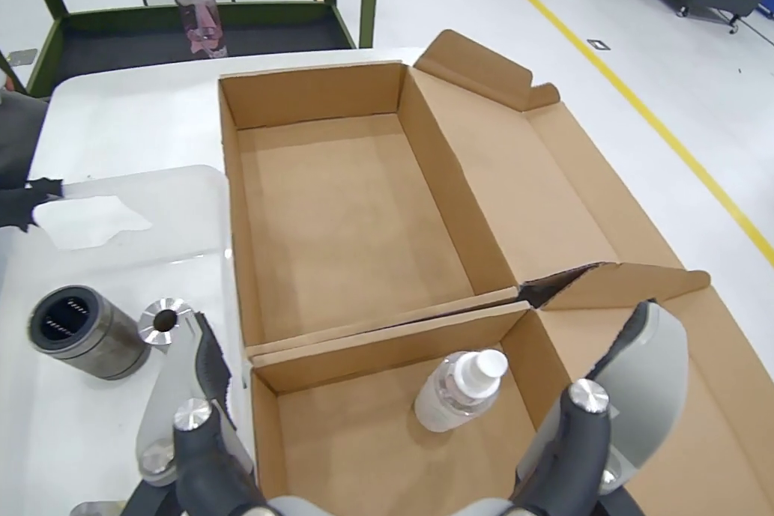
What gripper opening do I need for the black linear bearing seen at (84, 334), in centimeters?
5.4 cm
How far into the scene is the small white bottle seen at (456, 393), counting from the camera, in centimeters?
20.5 cm
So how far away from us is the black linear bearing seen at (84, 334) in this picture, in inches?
9.2 in
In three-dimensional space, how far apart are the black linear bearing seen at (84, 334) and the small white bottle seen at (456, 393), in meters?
0.250 m
